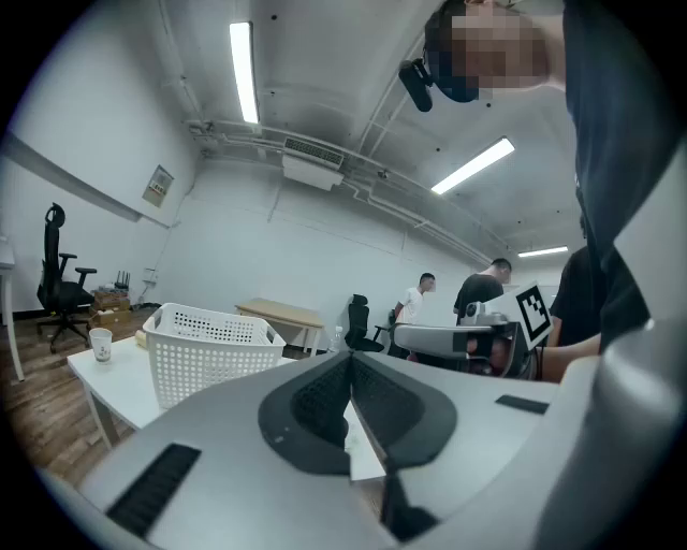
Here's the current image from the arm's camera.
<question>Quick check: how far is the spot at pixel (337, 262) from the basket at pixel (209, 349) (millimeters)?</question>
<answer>2630 mm</answer>
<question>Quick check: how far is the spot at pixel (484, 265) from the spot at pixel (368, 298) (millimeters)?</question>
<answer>4029 mm</answer>
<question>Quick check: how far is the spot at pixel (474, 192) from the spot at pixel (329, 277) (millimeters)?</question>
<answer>3424 mm</answer>
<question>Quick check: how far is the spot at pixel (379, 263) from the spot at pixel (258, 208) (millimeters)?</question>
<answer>2455 mm</answer>
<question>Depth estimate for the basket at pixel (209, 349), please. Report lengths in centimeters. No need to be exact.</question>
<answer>28 cm</answer>
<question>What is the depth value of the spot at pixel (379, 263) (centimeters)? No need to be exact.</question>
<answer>309 cm</answer>
